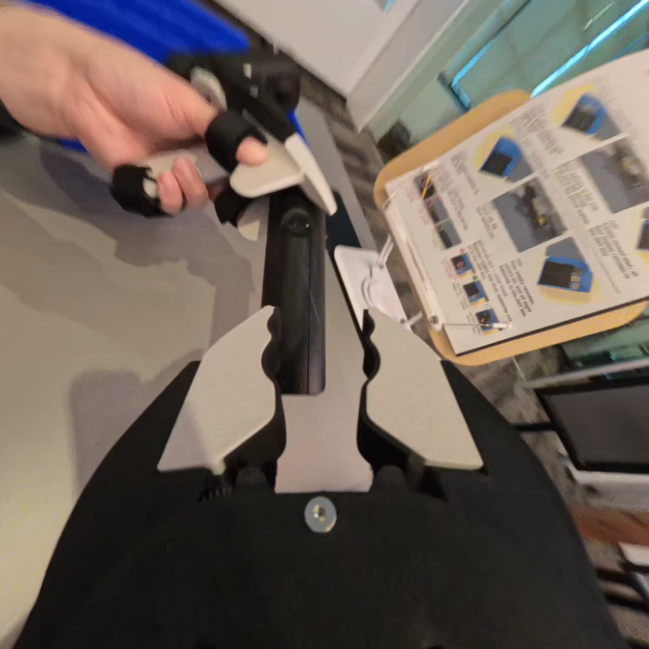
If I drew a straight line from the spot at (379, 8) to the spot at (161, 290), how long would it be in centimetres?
354.5
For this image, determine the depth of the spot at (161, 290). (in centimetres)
29.8
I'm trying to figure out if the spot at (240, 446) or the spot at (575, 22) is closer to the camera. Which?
spot at (240, 446)
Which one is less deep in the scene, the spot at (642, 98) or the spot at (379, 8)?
spot at (642, 98)
